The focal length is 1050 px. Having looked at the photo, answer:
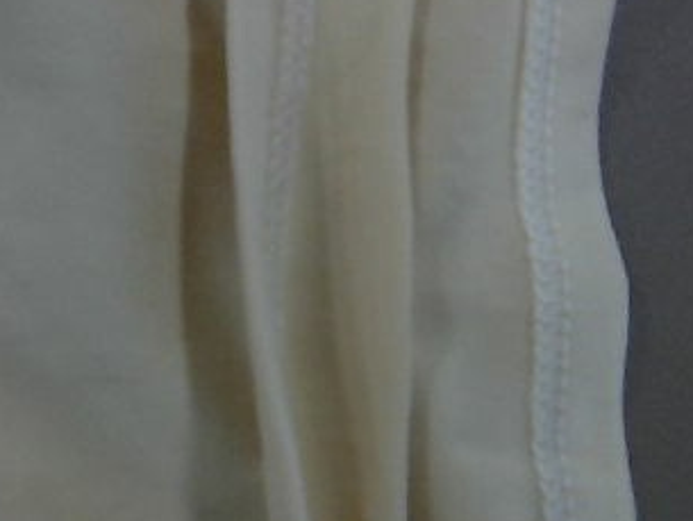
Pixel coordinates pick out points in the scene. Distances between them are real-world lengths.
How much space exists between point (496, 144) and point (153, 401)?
7.0 cm

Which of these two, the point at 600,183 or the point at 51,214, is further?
the point at 600,183

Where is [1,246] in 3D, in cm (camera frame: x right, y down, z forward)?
(-5.3, -0.2, 15.9)

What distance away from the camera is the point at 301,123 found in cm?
17.0

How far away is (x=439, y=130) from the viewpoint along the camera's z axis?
0.574ft

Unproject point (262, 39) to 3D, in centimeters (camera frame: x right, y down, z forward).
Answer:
(-1.4, -3.6, 16.8)

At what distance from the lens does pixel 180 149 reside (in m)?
0.167

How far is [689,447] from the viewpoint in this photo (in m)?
0.196

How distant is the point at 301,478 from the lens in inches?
6.61

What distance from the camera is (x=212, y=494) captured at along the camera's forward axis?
0.168 meters

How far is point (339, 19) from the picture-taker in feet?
0.561

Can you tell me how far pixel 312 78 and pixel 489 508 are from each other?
7.4 cm

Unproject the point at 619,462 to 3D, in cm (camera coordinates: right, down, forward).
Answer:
(4.5, 3.3, 18.4)

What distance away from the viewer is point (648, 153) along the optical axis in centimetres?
19.5

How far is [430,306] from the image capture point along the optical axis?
0.571 ft

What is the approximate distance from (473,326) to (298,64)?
0.051 m

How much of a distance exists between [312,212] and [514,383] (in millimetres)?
43

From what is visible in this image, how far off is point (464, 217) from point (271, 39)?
43 mm

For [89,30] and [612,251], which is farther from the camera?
[612,251]
